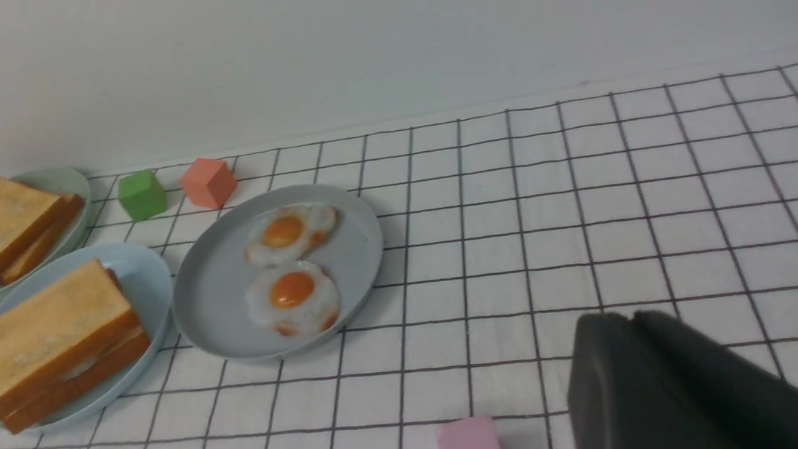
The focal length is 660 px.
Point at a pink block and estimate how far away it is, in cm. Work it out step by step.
Location: (474, 430)
Edges: (436, 434), (496, 434)
Apparent size = 496 - 436 = 60 px
Real size ≈ 3.5 cm
Distance from the camera = focal length * real size / apparent size = 660 * 3.5 / 60 = 38.5 cm
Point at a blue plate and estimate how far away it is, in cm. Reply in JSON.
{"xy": [138, 265], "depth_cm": 62.0}
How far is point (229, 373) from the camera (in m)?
0.52
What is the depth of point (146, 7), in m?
0.61
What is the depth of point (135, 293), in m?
0.60
